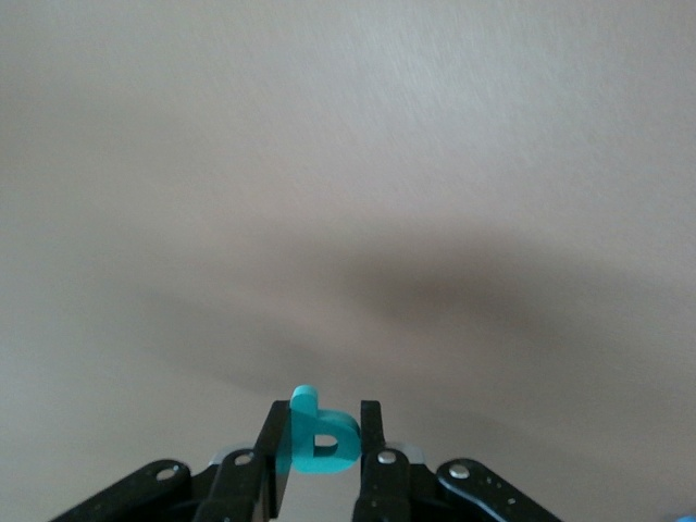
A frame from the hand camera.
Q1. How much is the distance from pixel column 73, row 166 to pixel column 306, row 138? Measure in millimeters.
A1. 117 millimeters.

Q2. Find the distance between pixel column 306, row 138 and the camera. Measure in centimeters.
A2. 17.5 centimeters.

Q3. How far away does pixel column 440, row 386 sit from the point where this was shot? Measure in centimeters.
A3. 18.8 centimeters.

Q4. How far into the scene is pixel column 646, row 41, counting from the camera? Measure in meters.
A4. 0.145 meters.

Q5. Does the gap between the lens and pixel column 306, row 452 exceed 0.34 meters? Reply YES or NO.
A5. NO.

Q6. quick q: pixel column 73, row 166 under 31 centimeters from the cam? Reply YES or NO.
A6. YES.

